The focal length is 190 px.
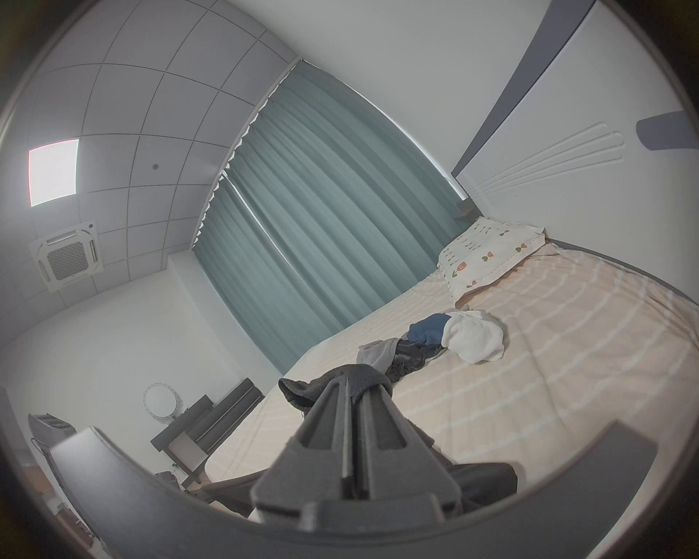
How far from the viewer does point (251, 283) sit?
7.864ft

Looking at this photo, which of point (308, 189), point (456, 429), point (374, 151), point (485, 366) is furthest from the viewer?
point (308, 189)

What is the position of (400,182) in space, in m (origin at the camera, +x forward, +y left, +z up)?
(1.434, -0.429, 0.805)

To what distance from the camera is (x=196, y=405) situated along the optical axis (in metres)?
1.70

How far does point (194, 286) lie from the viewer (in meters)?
2.52

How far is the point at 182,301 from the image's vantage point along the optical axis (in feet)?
8.27

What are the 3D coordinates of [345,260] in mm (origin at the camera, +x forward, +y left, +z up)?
(1821, 32, 189)

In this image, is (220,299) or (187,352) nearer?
(187,352)

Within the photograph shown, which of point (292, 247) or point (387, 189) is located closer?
point (387, 189)

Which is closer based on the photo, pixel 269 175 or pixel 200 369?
pixel 269 175

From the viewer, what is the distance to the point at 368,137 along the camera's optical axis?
1384 millimetres

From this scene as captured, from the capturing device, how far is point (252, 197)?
6.478ft

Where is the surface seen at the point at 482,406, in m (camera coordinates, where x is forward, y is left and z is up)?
(0.276, -0.260, -0.246)

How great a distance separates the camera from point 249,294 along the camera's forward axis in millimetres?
2473

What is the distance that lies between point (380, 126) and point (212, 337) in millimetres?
3390

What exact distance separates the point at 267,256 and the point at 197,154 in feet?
4.91

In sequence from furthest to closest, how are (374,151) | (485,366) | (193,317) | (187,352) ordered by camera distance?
(193,317), (187,352), (374,151), (485,366)

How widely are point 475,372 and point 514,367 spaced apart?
0.313ft

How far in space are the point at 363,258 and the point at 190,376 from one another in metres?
2.95

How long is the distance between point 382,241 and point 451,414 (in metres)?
1.47

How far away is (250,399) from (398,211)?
120.57 inches

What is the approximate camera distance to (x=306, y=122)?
149.3 centimetres

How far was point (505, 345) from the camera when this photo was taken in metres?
0.35
